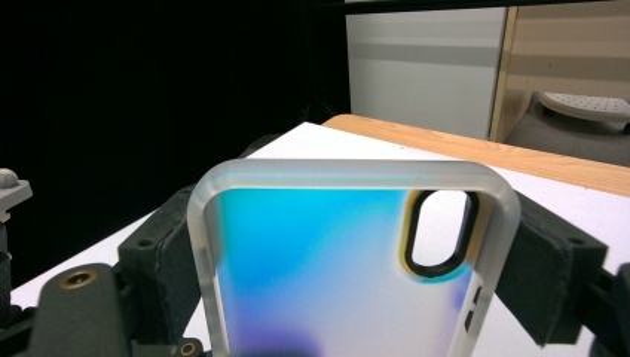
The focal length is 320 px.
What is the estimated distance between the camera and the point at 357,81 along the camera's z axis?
1754 millimetres

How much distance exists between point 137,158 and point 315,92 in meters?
0.841

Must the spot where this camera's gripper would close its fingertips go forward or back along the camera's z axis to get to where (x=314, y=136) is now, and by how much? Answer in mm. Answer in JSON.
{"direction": "forward", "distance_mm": 423}

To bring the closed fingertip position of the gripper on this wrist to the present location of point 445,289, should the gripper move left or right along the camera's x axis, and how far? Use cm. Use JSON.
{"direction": "right", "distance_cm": 2.4}

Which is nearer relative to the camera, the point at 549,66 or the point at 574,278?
the point at 574,278

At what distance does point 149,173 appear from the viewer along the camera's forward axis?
3.823ft

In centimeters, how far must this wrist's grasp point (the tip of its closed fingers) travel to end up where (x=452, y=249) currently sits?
22.4

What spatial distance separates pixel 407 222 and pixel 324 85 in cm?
155.2

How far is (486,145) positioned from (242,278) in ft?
1.570

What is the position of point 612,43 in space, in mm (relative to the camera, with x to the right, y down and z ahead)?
(957, -429, 1030)

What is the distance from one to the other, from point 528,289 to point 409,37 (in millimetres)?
1560

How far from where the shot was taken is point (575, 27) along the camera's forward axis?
1067 mm

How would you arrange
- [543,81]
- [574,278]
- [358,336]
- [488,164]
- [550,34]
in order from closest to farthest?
[574,278], [358,336], [488,164], [550,34], [543,81]

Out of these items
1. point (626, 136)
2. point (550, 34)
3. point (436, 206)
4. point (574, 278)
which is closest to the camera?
point (574, 278)

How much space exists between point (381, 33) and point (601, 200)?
139.7 centimetres

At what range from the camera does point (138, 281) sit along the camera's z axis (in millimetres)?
61

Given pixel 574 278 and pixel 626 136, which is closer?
pixel 574 278

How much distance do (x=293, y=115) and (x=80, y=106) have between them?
0.905 m

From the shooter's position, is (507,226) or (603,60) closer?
(507,226)

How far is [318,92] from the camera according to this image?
1581 mm

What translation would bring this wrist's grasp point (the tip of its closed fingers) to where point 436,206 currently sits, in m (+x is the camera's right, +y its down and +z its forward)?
(0.122, 0.023, 0.234)

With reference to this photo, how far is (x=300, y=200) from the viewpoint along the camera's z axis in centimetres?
6.9

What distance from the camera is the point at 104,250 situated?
1.199 feet

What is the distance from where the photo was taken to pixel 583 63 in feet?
3.622

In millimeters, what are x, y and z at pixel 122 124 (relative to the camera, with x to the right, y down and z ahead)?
(-633, -178, 1061)

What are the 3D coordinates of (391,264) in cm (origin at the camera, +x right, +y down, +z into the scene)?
(1.8, 2.0, 7.6)

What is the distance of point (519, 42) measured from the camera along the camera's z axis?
1.193 meters
